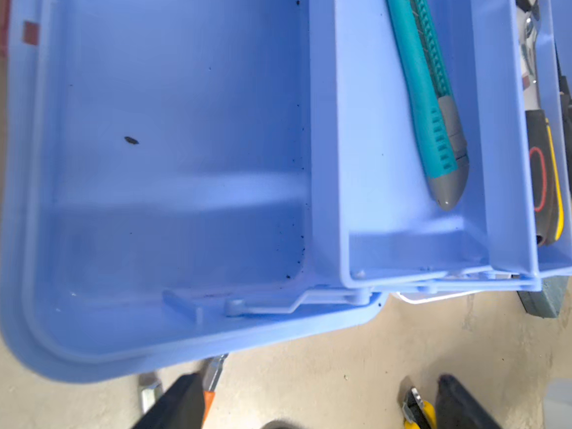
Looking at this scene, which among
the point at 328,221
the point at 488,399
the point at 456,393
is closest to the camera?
the point at 456,393

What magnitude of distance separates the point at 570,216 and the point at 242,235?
18.9 cm

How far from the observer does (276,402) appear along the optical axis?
214 mm

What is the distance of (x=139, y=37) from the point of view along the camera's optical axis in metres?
0.18

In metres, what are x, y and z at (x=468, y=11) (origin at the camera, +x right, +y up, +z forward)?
(0.105, 0.109, 0.178)

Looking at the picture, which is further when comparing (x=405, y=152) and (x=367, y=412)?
(x=367, y=412)

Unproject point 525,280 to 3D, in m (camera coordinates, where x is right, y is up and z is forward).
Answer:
(0.111, -0.029, 0.144)

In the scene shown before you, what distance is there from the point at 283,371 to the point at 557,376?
1.461ft

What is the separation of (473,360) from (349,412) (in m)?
0.17

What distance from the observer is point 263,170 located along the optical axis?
0.21 metres

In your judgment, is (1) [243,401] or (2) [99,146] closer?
(2) [99,146]

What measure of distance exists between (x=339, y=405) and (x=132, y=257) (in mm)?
169

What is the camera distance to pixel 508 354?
0.36 meters

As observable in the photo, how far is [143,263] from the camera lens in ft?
0.58

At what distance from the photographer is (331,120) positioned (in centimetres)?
12.5

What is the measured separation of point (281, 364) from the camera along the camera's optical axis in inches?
8.54

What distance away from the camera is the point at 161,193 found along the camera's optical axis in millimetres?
184

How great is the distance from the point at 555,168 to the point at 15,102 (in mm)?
244

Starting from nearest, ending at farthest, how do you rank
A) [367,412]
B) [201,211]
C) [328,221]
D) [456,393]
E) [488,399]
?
1. [456,393]
2. [328,221]
3. [201,211]
4. [367,412]
5. [488,399]

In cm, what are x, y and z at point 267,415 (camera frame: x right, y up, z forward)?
(-1.1, -11.6, 21.0)

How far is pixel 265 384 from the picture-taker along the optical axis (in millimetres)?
211

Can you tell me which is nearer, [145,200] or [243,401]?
[145,200]

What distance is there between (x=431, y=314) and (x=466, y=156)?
0.17 m
